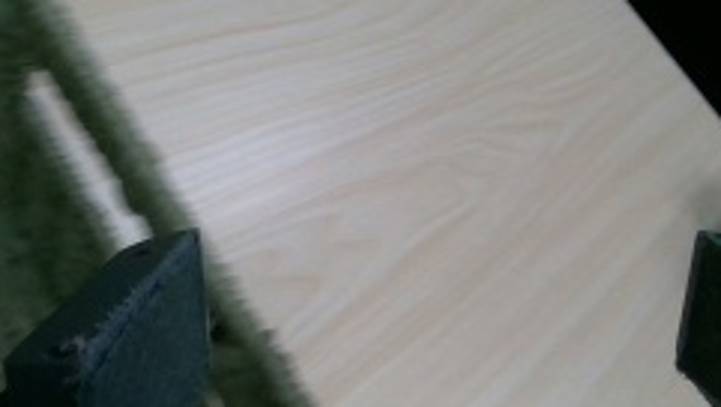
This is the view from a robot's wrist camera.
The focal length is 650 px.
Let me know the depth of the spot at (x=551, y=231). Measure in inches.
That's 15.5 in.
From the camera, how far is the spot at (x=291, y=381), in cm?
The spot at (x=291, y=381) sits about 14.1 cm away.
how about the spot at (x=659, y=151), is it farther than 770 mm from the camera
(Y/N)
N
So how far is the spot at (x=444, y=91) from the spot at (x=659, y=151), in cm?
My estimate is 20.5 cm.
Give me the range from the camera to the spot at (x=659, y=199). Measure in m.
It's roughly 0.467 m from the lens.
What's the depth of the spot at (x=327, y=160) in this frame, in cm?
Depth: 33.4 cm.
